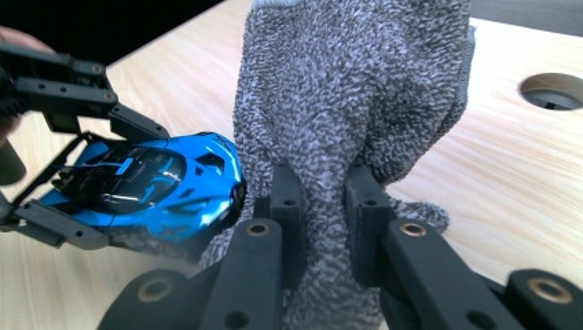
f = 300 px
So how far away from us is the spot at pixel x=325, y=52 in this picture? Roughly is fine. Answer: 9 cm
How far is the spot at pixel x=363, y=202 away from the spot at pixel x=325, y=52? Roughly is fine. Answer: 5 cm
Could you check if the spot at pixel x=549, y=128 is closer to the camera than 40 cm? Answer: yes
